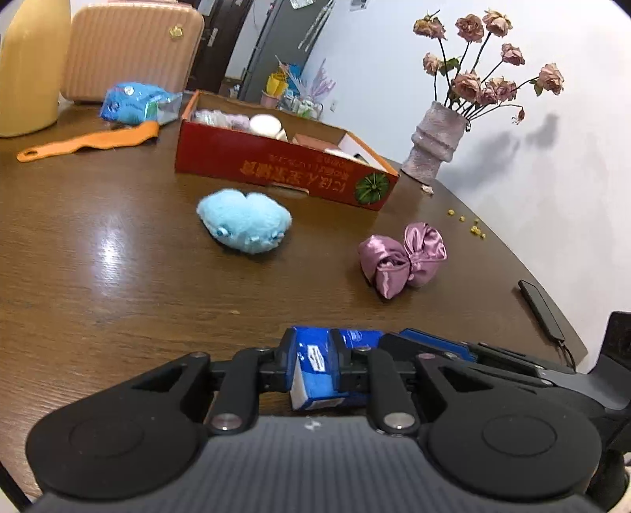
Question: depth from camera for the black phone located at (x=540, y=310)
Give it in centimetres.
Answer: Approximately 43.8 cm

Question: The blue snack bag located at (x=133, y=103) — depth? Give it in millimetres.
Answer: Approximately 385 mm

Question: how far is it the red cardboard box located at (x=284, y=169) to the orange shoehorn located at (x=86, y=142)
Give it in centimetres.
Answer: Approximately 30.1 cm

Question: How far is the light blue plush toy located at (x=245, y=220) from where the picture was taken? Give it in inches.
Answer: Approximately 10.0 in

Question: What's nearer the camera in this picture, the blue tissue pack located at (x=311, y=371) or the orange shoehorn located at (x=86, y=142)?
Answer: The blue tissue pack

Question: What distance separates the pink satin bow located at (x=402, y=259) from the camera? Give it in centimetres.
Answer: Approximately 29.5 cm

